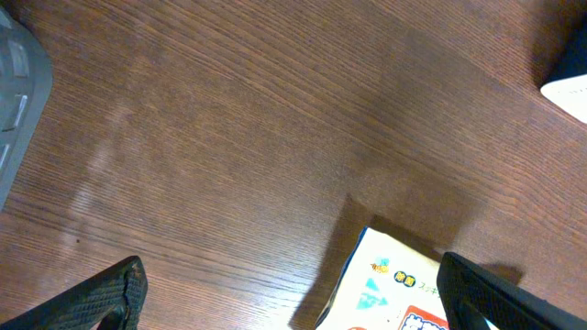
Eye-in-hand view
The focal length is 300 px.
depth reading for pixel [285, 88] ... 9.4 in
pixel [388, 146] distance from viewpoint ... 10.5 in
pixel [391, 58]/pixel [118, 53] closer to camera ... pixel [118, 53]
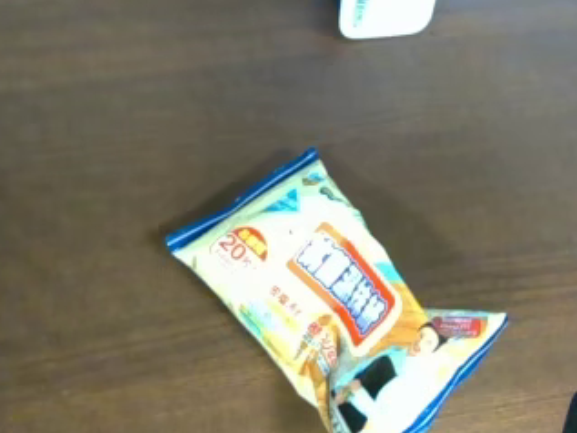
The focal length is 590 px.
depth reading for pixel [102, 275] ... 17.1 in
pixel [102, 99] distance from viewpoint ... 20.3 in
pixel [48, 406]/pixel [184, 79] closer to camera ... pixel [48, 406]
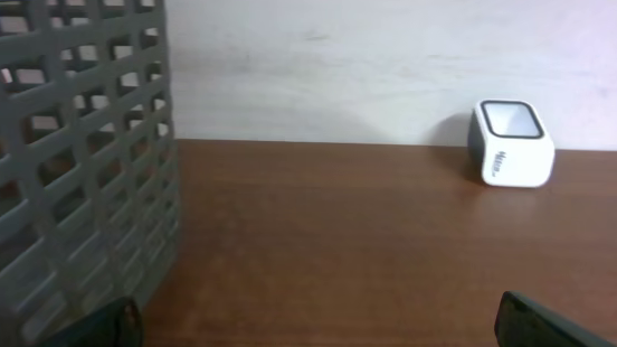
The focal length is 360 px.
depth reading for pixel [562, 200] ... 18.1 in
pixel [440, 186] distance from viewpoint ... 19.5 in
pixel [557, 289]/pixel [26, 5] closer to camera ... pixel [26, 5]
